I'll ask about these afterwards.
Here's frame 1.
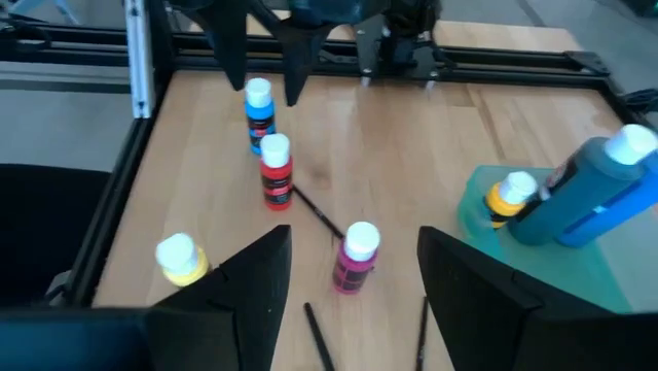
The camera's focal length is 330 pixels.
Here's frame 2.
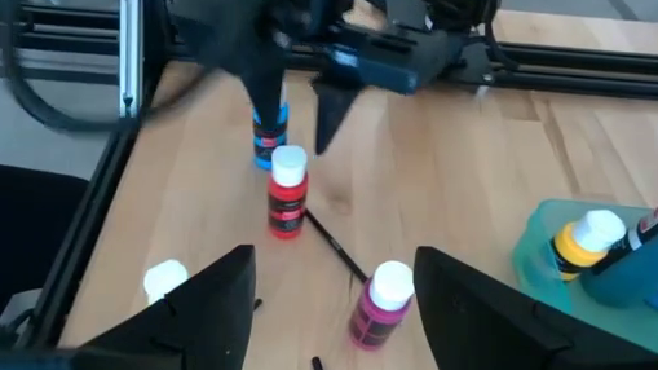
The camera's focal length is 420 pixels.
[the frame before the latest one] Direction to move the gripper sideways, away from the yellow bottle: right.
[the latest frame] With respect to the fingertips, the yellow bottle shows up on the right side of the frame.
